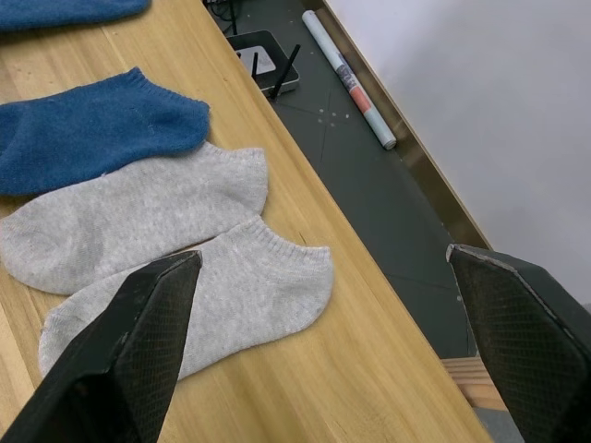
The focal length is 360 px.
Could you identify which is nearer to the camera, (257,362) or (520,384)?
(520,384)

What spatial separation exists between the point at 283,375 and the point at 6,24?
0.362 metres

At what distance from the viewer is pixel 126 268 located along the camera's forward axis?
0.238 m

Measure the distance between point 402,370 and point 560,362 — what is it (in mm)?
230

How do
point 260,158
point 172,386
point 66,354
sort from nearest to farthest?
1. point 66,354
2. point 172,386
3. point 260,158

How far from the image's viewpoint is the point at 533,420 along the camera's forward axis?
0.070m

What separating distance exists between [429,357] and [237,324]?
15.4 centimetres

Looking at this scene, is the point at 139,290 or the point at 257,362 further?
the point at 257,362

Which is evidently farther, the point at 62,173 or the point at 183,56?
the point at 183,56

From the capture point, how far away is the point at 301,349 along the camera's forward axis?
0.843 feet

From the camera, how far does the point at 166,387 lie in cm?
7.7

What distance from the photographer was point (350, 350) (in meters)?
0.267

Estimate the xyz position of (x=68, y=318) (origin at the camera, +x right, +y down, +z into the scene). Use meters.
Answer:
(-0.137, 0.059, 0.216)

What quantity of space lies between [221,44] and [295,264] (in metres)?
0.250

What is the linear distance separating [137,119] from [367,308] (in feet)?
0.790

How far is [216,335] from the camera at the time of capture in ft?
0.783

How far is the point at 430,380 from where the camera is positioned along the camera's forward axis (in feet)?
0.901

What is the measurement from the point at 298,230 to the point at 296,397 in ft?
0.403

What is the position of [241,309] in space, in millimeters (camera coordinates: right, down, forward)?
(-37, 61, 251)

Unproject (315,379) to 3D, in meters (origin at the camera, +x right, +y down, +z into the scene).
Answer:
(0.014, 0.111, 0.252)

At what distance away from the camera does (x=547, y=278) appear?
0.073 metres

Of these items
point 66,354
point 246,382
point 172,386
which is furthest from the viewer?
point 246,382

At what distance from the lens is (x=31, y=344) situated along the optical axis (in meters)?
0.212
